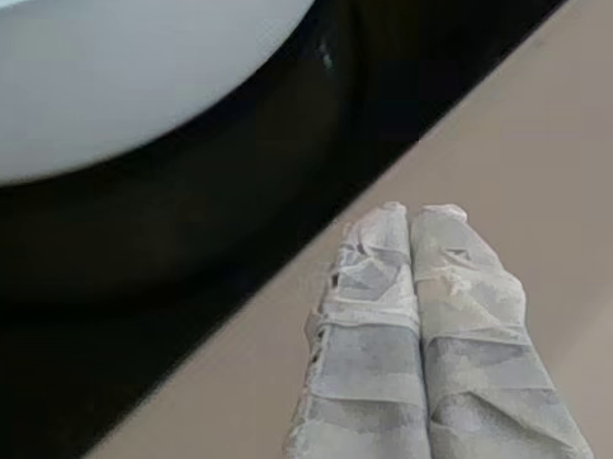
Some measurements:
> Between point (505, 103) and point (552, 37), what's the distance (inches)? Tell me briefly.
The straight-line distance between point (505, 103) and point (552, 37) is 1.9 in.
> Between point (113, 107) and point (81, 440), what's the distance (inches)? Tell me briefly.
The straight-line distance between point (113, 107) and point (81, 440) is 5.2 in.
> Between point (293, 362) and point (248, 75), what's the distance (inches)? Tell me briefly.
The straight-line distance between point (293, 362) and point (248, 75) is 5.5 in.
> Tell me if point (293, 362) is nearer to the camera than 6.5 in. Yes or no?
no
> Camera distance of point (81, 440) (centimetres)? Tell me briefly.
Seen from the camera, point (81, 440) lies at a depth of 31.2 cm.
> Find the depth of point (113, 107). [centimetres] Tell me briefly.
Measured from the camera, point (113, 107) is 33.7 cm away.
